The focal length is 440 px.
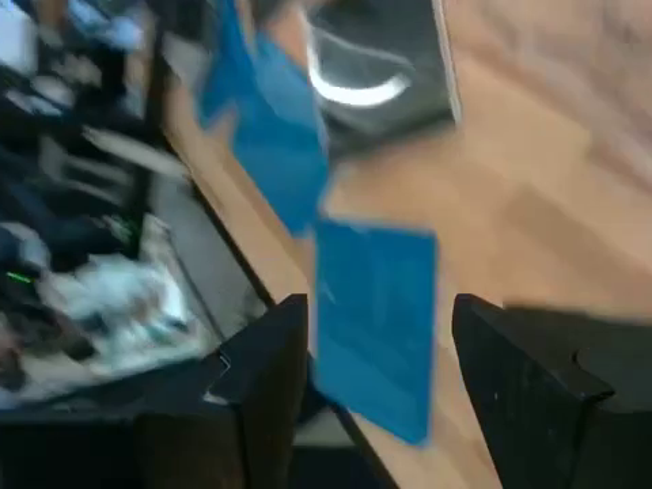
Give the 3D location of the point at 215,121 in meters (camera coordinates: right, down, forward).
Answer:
(-0.141, -0.158, 0.577)

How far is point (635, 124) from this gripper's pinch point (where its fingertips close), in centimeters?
19.7

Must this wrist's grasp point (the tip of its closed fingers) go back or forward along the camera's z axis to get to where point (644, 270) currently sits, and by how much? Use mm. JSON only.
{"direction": "forward", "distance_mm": 116}

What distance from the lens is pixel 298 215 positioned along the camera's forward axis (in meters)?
0.460

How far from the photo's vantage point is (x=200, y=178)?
2.071 feet

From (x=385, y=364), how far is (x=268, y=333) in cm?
32.3

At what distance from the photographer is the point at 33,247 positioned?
0.765 metres

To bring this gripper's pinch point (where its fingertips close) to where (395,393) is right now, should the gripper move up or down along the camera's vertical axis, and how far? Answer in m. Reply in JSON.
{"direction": "down", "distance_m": 0.111}

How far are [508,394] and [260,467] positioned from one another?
4.4cm

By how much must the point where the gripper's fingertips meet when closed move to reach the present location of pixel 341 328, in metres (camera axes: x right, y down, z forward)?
(-0.001, 0.062, 0.318)

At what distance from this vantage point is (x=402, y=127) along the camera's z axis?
1.109 ft

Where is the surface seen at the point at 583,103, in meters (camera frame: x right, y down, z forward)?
(0.142, -0.078, 0.236)

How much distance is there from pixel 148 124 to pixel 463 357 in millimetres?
720

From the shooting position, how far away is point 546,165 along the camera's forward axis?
0.257 meters

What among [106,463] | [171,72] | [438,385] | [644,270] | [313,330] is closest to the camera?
[106,463]

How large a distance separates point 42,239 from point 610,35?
840 millimetres

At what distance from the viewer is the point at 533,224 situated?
268 millimetres

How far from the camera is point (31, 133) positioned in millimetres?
623

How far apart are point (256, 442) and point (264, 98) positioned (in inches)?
18.11

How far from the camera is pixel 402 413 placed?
379 mm

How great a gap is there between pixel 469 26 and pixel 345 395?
33.7 centimetres

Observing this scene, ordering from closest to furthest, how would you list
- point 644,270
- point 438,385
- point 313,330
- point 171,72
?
point 644,270 < point 438,385 < point 313,330 < point 171,72

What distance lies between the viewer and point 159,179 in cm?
75.0

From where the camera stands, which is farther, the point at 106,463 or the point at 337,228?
the point at 337,228

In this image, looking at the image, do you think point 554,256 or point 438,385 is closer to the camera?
point 554,256

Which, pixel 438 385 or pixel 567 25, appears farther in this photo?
pixel 438 385

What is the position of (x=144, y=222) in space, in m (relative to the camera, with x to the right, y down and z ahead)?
(-0.331, -0.041, 0.828)
